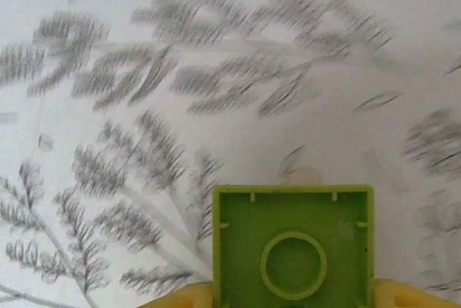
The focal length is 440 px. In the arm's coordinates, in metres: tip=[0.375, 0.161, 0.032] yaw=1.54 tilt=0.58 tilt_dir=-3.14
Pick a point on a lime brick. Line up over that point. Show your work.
Lime brick: pixel (293, 297)
Where the gripper would land: (291, 306)
Offset right in the picture ~ 0.000 m
Offset up in the picture ~ 0.005 m
Picture right, in the arm's axes = (cos(yaw), sin(yaw)) = (cos(1.54), sin(1.54)) = (0.031, 1.000)
Picture up, in the arm's axes = (-sin(yaw), cos(yaw)) = (-1.000, 0.031)
Move = offset right * picture right + offset up * picture up = 0.000 * (0.031, 1.000) + 0.005 * (-1.000, 0.031) = (-0.005, 0.000) m
Goal = tip + move = (0.375, 0.161) + (-0.005, 0.000) = (0.370, 0.161) m
Length of the move = sqrt((-0.005)**2 + 0.000**2) = 0.005 m
Lined up to begin with (within 0.02 m)? 0.005 < 0.02, so yes
